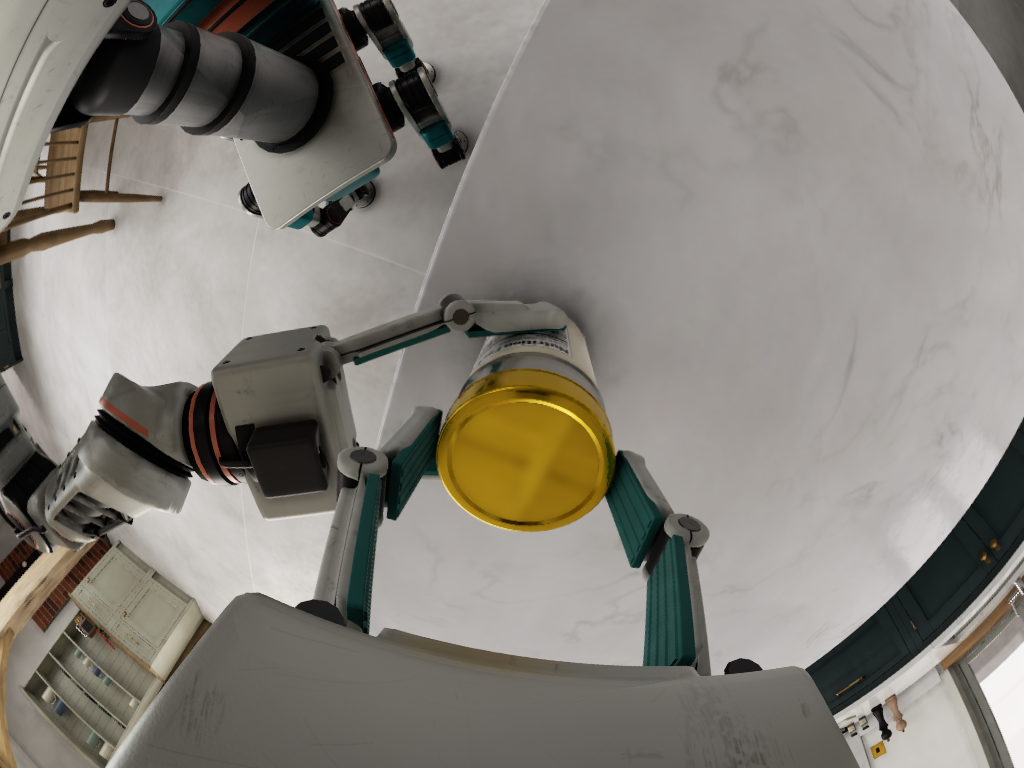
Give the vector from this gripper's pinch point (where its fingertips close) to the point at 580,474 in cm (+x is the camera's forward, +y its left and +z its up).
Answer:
(0.2, -2.4, -0.3)

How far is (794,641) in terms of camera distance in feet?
1.57

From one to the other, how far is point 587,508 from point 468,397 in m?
0.08

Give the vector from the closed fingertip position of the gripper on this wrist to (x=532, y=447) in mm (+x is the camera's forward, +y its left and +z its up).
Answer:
(-2, -3, 10)

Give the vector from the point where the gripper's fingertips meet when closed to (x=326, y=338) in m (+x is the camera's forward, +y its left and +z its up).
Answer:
(0.035, 0.109, 0.062)

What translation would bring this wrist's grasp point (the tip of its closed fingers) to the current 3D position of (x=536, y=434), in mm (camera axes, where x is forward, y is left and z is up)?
(-4, -4, 16)

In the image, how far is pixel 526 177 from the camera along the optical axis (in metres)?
0.25

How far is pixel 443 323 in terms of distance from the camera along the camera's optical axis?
0.666ft

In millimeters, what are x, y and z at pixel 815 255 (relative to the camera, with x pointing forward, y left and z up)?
(245, -247, 105)

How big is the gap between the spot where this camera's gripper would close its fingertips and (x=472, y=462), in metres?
0.02

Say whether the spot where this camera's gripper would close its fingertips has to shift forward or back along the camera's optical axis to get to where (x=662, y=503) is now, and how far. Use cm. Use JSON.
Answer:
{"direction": "back", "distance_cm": 3.4}

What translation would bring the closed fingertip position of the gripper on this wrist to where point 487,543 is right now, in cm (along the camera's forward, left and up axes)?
(22.4, 3.2, -13.1)

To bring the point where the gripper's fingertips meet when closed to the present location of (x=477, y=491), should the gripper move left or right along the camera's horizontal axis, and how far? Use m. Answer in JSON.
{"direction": "left", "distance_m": 0.022}

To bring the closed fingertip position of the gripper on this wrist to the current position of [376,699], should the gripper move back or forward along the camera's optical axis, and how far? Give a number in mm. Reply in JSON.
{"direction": "back", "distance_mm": 135}

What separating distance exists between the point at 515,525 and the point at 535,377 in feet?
0.25

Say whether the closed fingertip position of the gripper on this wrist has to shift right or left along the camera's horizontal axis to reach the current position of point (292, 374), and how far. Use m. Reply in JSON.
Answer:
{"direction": "left", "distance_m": 0.110}

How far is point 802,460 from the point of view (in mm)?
323

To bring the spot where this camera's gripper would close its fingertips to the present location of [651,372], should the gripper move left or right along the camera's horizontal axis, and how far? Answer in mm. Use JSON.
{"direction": "right", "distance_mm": 104}

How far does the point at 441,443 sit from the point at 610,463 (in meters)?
0.07

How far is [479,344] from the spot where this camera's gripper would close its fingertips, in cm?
15.4
